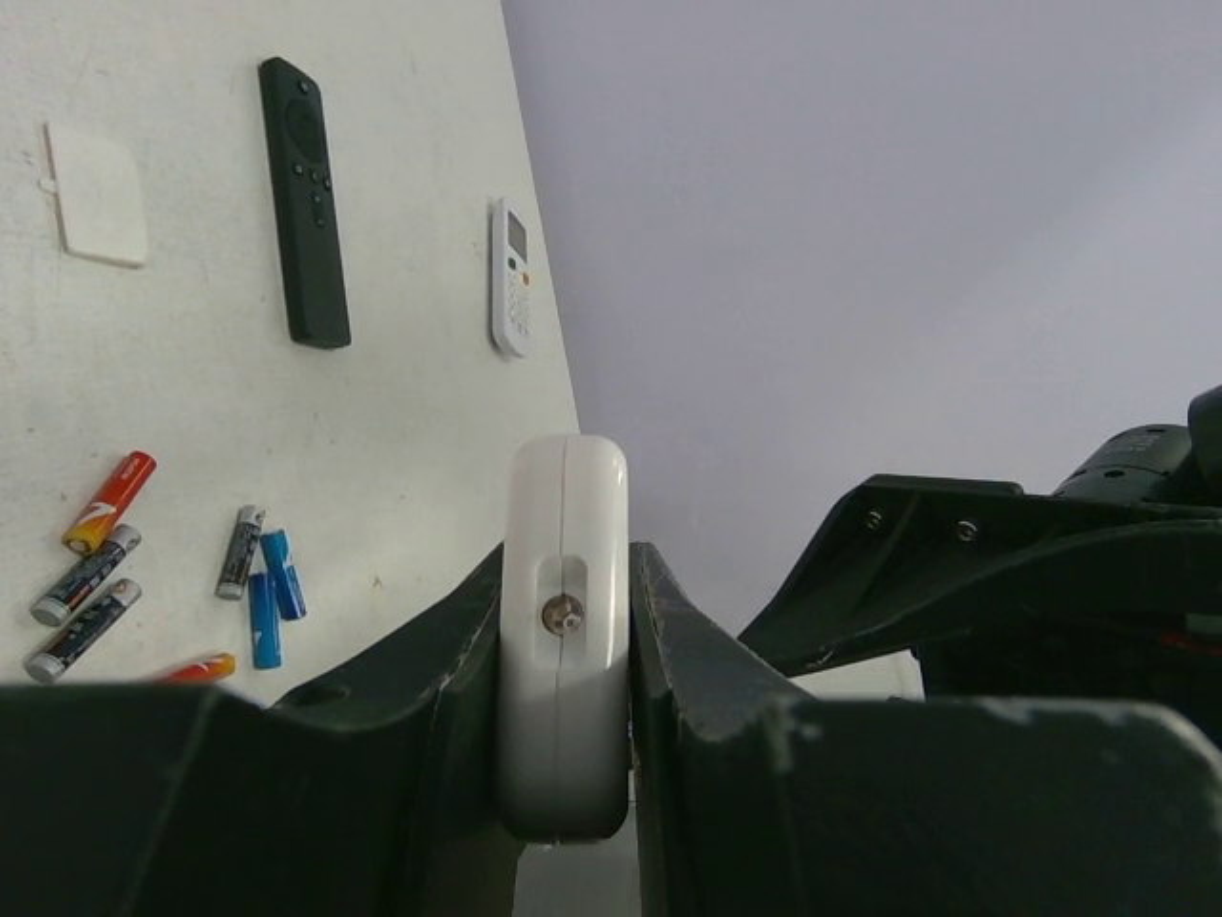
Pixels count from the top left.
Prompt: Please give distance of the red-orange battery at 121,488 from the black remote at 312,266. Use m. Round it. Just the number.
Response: 0.17

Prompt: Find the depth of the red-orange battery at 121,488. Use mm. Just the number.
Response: 273

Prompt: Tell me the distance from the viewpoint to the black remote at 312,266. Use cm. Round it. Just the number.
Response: 39

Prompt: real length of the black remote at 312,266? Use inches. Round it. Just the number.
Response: 6

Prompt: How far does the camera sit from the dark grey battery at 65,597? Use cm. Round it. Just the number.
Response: 25

